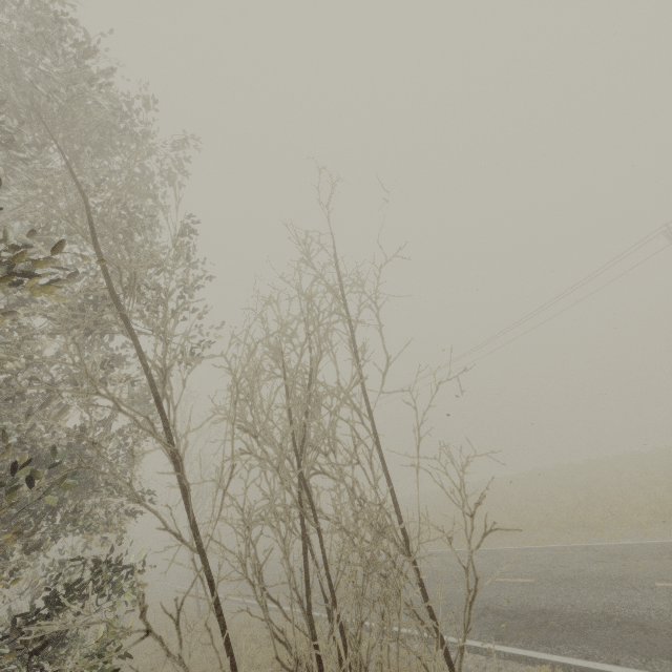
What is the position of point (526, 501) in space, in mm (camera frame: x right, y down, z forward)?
(13134, 11397, 23156)

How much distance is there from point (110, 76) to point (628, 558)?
759 inches

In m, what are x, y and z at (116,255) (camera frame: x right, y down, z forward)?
(-3.39, -1.24, 5.18)

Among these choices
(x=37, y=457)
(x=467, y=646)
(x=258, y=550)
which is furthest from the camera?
(x=258, y=550)

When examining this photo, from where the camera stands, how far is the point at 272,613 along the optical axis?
58.2ft

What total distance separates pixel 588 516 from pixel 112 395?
20.4m

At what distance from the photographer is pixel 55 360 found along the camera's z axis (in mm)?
4430

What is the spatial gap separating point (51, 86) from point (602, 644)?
719 inches

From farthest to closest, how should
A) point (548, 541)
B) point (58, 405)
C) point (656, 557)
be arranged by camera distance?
point (548, 541) → point (656, 557) → point (58, 405)

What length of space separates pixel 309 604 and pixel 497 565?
41.5 ft

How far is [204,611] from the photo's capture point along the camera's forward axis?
68.1 feet

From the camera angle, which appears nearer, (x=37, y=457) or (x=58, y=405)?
(x=37, y=457)

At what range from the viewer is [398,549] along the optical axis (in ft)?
17.6

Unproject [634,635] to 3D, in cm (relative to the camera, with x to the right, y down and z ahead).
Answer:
(696, 698, 782)

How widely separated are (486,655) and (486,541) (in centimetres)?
987

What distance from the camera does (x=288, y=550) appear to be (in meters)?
5.61

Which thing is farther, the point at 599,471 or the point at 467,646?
the point at 599,471

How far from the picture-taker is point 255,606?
19766 mm

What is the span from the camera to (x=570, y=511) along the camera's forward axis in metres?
17.3

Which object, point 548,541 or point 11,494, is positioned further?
point 548,541
